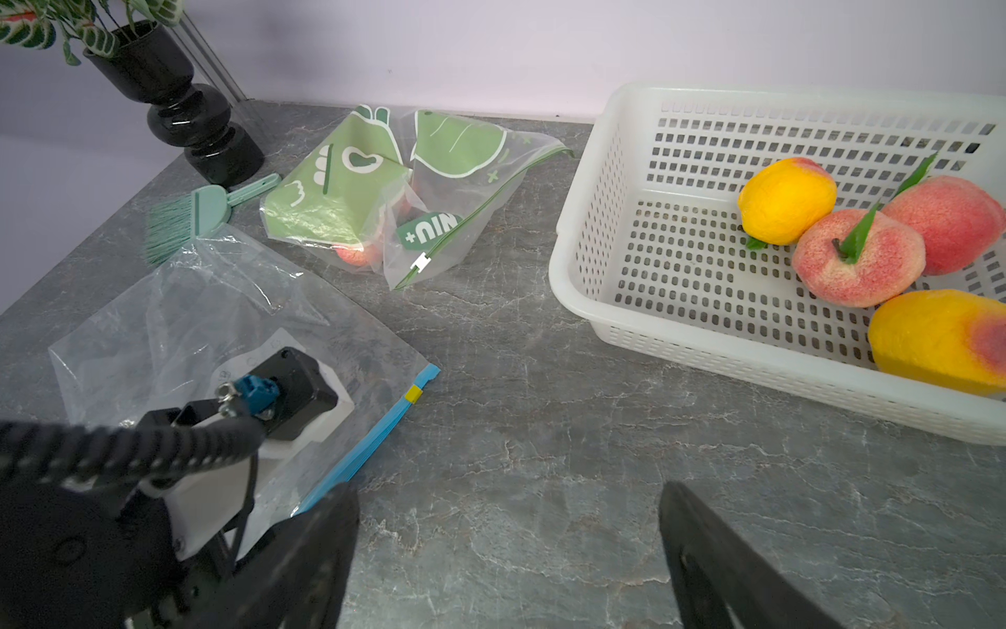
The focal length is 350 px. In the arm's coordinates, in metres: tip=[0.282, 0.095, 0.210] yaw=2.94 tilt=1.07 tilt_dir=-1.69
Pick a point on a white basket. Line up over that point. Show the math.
White basket: at (566, 271)
Where the gripper would land: (547, 543)
Offset right in the picture ≈ 0.028 m
Offset up in the picture ≈ 0.147 m
Picture right, in the arm's axes = (cos(yaw), sin(yaw)) = (cos(2.94), sin(2.94)) = (-0.980, 0.200)
Picture up, in the arm's axes = (-sin(yaw), cos(yaw)) = (-0.200, -0.980)
Move = offset right × picture right + offset up × picture up = 0.028 × (-0.980, 0.200) + 0.147 × (-0.200, -0.980) = (-0.057, -0.138) m
Target = tip + move = (0.282, 0.095) + (-0.057, -0.138) = (0.225, -0.043) m
Length of the move = √((-0.057)² + (-0.138)²) = 0.149 m
Lined up to begin with (within 0.02 m)? 0.149 ≥ 0.02, so no
